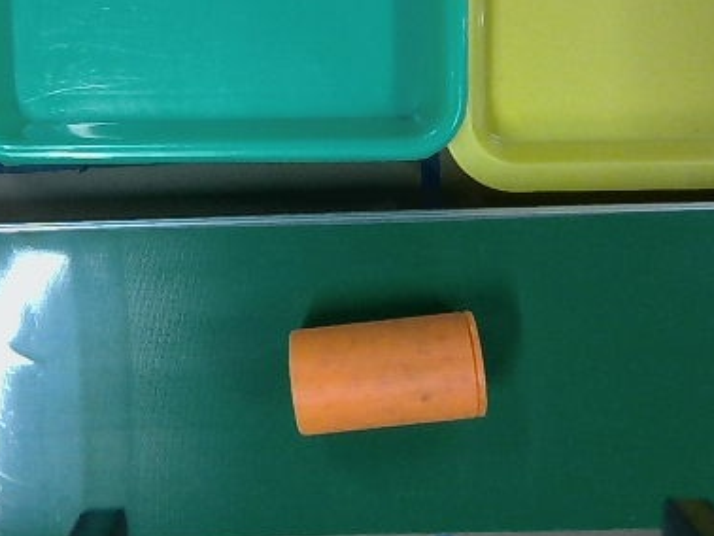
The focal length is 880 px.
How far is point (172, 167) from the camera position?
458 mm

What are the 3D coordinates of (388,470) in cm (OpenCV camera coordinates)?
(1.4, 9.4, 41.8)

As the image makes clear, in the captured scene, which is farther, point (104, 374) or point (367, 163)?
point (367, 163)

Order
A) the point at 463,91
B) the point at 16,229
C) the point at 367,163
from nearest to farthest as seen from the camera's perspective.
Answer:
1. the point at 16,229
2. the point at 463,91
3. the point at 367,163

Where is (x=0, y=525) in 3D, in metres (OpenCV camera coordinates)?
(-0.168, 0.121, 0.417)

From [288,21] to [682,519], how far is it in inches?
13.93

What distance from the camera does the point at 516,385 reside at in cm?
41.2

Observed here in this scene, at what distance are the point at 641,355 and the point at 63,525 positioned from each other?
11.03 inches

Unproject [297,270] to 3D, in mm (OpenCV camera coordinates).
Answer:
(-27, 1, 401)

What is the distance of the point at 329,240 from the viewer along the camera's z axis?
399mm

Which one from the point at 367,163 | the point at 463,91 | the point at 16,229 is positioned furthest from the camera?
the point at 367,163

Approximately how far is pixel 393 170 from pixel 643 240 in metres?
0.13

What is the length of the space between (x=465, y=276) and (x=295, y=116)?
0.12 m

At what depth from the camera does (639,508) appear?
1.383 ft

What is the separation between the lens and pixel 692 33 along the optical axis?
0.45 meters

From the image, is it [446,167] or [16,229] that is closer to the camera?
[16,229]

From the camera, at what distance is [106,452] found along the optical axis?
0.41m

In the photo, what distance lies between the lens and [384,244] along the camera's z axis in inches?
15.74

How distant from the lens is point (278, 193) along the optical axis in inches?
18.20

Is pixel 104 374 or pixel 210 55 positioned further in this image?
pixel 210 55

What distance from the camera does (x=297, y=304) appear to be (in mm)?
404

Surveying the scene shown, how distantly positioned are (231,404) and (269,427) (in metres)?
0.02

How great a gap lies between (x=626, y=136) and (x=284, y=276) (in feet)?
0.64
